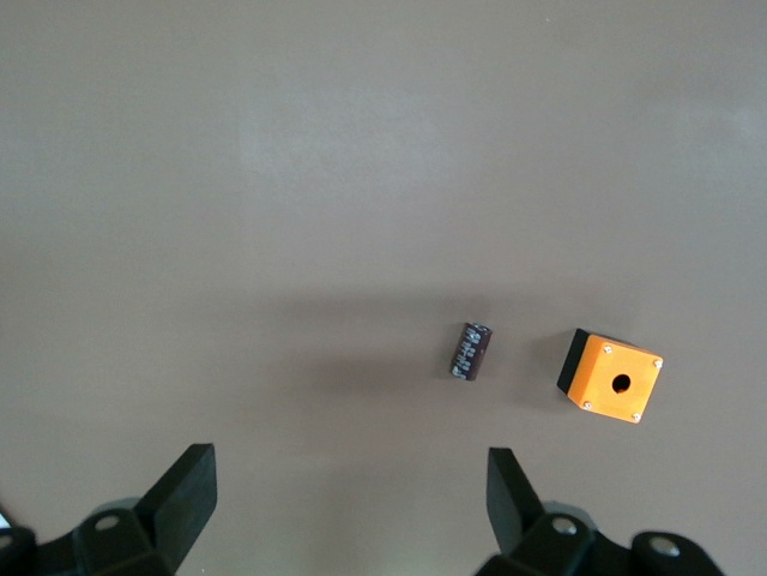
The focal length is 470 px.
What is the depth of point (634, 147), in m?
0.511
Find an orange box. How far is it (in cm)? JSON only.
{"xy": [608, 377], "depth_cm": 49.3}
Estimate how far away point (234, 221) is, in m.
0.506
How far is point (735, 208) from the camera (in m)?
0.529
